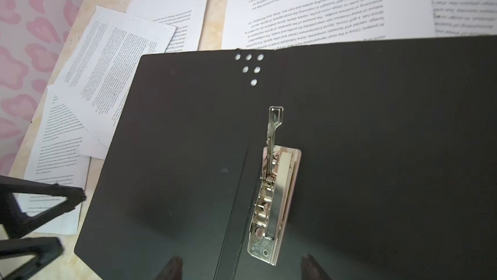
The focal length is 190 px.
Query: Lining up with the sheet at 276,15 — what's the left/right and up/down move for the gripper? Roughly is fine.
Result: Right 5 cm / up 13 cm
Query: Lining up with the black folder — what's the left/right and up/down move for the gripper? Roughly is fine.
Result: Right 13 cm / up 4 cm
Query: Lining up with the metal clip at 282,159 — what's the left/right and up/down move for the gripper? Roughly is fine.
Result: Right 4 cm / up 0 cm
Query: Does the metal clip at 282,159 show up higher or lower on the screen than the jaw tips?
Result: Higher
